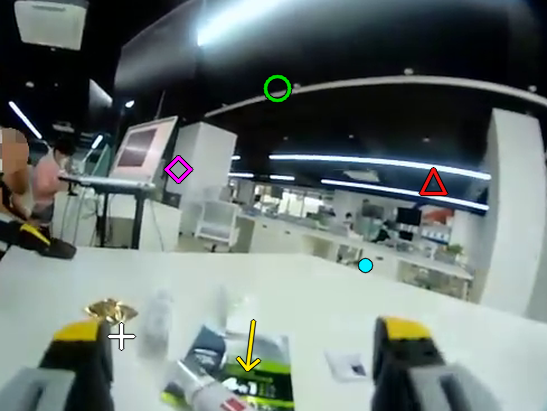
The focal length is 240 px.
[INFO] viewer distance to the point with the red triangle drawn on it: 15 ft.
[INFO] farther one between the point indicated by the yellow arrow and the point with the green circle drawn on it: The point with the green circle drawn on it.
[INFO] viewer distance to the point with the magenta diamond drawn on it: 16 ft.
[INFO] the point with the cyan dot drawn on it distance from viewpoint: 7 ft.
